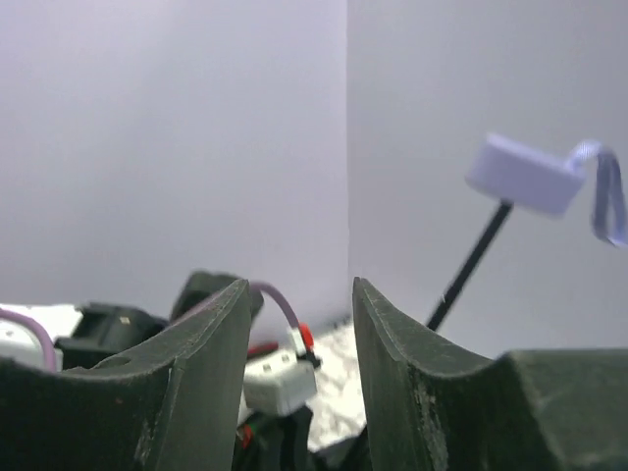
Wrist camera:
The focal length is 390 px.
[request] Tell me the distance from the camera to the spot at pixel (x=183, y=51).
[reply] 63.7 cm, roughly.
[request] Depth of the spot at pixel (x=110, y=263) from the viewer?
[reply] I'd say 68.7 cm.
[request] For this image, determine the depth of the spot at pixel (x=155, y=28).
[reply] Roughly 60.6 cm.
